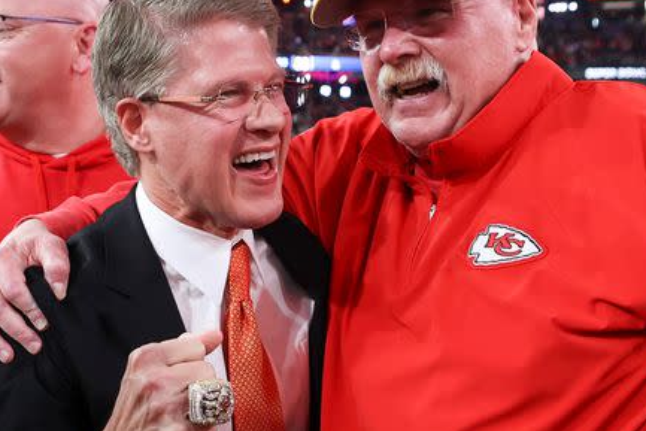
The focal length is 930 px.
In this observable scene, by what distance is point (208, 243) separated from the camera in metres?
2.02

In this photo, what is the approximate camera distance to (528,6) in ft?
7.45

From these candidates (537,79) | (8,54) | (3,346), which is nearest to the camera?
(3,346)

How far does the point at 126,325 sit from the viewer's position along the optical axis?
186 cm

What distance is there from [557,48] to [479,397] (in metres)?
31.9

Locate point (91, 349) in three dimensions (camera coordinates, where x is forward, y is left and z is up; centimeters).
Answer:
(181, 44, -26)

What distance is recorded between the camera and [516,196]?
6.42 ft

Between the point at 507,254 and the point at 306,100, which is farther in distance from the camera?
the point at 306,100

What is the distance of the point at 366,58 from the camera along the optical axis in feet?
7.32

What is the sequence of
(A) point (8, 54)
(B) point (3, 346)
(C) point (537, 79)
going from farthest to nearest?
(A) point (8, 54)
(C) point (537, 79)
(B) point (3, 346)

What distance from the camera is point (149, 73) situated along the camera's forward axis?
1.93 meters

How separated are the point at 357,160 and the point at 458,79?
0.37 metres

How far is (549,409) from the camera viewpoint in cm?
181

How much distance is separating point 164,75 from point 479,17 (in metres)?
0.75

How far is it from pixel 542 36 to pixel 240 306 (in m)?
32.4

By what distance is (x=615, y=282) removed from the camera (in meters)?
1.80

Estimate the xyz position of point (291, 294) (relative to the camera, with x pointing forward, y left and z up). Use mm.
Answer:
(2196, 73, -186)

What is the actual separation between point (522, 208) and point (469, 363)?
35 centimetres

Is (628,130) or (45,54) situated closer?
(628,130)

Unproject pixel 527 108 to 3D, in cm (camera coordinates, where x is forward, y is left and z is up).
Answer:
(207, -46, 24)

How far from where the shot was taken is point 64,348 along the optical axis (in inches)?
70.9

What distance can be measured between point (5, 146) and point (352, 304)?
1.32 meters
